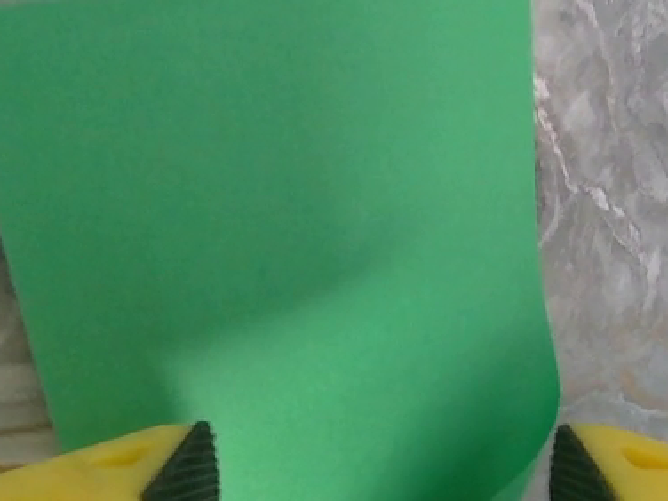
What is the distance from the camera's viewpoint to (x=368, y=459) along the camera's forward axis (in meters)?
0.13

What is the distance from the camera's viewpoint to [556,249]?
0.487ft

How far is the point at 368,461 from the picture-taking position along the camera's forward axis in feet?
0.42

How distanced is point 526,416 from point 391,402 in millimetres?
44

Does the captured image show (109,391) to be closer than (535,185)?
Yes

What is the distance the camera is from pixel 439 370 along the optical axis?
0.431ft

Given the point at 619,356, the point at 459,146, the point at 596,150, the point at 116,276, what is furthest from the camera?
the point at 619,356

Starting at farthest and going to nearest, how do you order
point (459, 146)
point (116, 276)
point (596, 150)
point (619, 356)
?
point (619, 356)
point (596, 150)
point (459, 146)
point (116, 276)

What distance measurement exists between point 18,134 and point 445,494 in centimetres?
10.7

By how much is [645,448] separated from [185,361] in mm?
62

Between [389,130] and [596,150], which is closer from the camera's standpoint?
[389,130]

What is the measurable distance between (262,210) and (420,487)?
0.231 feet

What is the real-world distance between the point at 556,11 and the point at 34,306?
0.10 metres

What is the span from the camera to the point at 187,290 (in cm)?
10.0

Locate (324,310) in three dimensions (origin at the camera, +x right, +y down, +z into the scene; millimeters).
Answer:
(-1, 9, 112)

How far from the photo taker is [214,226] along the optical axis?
99 mm

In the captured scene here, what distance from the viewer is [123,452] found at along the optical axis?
8.4 cm

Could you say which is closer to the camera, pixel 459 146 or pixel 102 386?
pixel 102 386

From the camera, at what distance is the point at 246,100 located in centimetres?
9.6

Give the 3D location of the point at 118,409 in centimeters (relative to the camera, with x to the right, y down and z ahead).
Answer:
(-3.0, 2.2, 10.1)

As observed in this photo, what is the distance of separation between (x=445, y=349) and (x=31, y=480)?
0.248 ft

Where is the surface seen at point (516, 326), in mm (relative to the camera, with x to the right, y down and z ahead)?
(38, 15, 143)

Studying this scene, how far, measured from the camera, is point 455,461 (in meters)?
0.14
